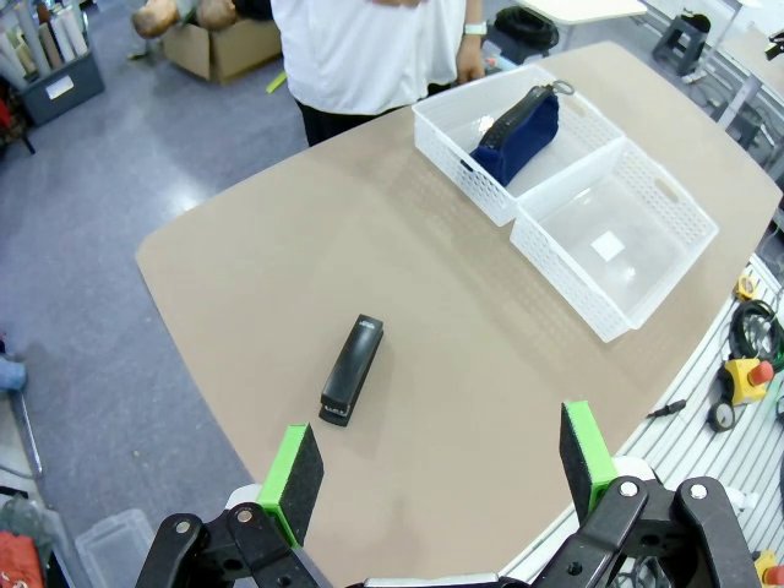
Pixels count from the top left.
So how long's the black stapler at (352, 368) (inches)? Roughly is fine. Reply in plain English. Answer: The longest side of the black stapler at (352, 368) is approximately 5 in.
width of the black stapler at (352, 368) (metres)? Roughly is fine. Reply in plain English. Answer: The true width of the black stapler at (352, 368) is 0.04 m.
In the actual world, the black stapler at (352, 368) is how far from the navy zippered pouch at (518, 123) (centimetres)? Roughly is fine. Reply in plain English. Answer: The black stapler at (352, 368) and the navy zippered pouch at (518, 123) sit about 40 cm from each other.
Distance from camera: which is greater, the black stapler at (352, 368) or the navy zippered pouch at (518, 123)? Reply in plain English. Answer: Of the black stapler at (352, 368) and the navy zippered pouch at (518, 123), the more remote from the camera is the navy zippered pouch.
